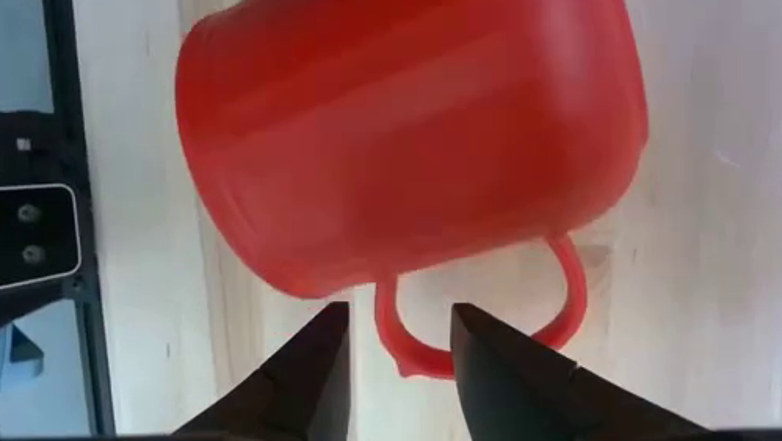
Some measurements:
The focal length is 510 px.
Next target the red mug at pixel (409, 96): what gripper-frame move gets the fingertips there?
=> left: 0.2 cm, up: 4.7 cm, forward: 0.2 cm
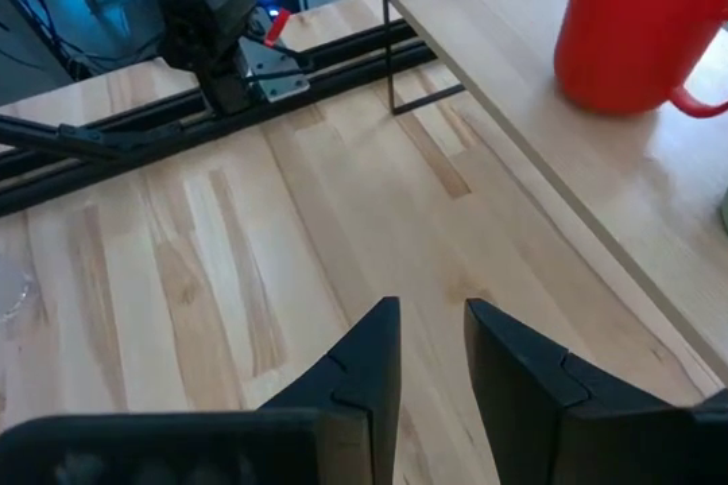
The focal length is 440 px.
Next target the red mug at pixel (632, 45): what gripper-frame move gets the fingertips there?
=> right: 12.0 cm, up: 7.4 cm, forward: 17.5 cm
